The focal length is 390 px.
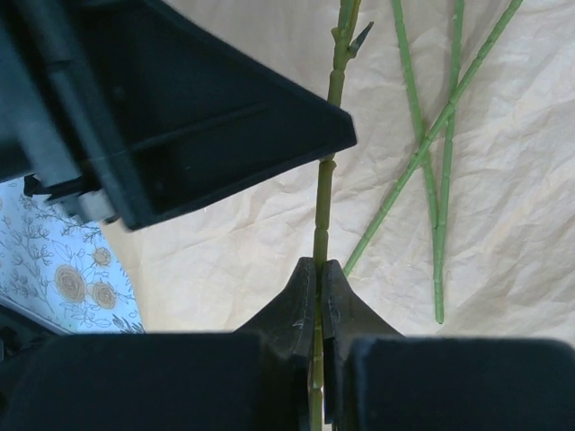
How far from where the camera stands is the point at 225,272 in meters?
0.309

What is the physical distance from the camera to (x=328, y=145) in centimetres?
14.4

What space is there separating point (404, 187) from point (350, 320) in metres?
0.175

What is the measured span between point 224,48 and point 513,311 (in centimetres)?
21.6

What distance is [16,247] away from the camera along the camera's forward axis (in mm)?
408

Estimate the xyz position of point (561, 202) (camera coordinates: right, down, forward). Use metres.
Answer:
(0.156, -0.008, 0.207)

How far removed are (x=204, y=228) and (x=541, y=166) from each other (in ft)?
0.765

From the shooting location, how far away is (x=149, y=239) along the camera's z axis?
330 mm

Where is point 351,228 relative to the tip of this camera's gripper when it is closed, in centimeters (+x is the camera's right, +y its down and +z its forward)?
(3.1, -1.1, 11.4)

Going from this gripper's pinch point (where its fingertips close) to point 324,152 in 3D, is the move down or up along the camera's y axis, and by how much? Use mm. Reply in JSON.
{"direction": "up", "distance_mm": 43}

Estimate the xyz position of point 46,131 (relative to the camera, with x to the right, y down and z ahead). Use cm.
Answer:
(-6.7, -2.3, 11.4)

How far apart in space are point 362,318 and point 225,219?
0.221 metres

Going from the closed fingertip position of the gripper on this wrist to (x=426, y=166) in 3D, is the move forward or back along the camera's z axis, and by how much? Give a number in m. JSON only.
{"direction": "forward", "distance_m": 0.084}

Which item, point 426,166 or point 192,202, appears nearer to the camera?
point 192,202

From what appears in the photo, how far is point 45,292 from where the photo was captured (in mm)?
407

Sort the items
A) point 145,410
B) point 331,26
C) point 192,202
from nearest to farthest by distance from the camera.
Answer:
point 145,410, point 192,202, point 331,26

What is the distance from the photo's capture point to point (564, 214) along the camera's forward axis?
0.206m

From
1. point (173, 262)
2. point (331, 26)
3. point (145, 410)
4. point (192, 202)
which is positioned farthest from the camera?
point (173, 262)

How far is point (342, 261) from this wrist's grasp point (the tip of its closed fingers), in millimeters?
126

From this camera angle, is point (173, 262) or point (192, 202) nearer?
point (192, 202)

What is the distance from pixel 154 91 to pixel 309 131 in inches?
2.05

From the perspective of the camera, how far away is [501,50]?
206 millimetres

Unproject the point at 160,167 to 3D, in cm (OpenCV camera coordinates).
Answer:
(-4.0, -1.5, 12.8)

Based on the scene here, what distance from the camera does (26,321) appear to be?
0.422m

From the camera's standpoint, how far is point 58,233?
1.244ft

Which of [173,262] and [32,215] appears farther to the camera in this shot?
[32,215]
